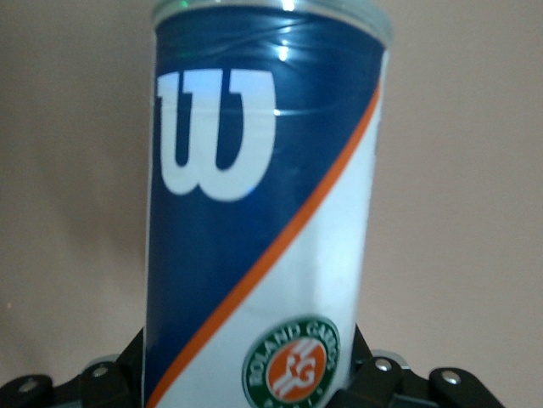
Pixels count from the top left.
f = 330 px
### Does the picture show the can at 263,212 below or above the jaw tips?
above

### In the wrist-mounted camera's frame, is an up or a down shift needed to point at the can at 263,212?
up

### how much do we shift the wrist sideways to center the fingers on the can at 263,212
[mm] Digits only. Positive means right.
+8

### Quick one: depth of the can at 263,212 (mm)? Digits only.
80

